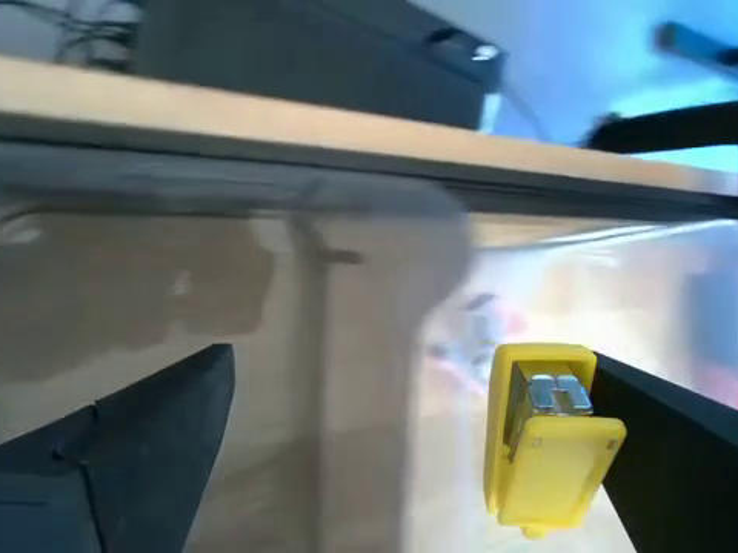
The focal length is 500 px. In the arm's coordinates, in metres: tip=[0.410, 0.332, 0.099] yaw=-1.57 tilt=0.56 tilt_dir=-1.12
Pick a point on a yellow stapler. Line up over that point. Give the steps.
Yellow stapler: at (551, 435)
Where the gripper would land: (256, 306)
Gap right in the picture ≈ 0.009 m
Gap up in the picture ≈ -0.005 m
Picture right, in the arm's axes = (cos(yaw), sin(yaw)) = (cos(-1.57), sin(-1.57)) = (0.001, -1.000)
Picture up, in the arm's axes = (-sin(yaw), cos(yaw)) = (1.000, 0.001)
Move = gap right × picture right + gap up × picture up = 0.009 × (0.001, -1.000) + (-0.005) × (1.000, 0.001) = (-0.005, -0.009) m
Goal = tip + move = (0.410, 0.332) + (-0.005, -0.009) = (0.405, 0.323) m
Length of the move = √((-0.005)² + (-0.009)²) = 0.010 m
Lined up before moving (within 0.02 m)? 0.010 < 0.02, so yes
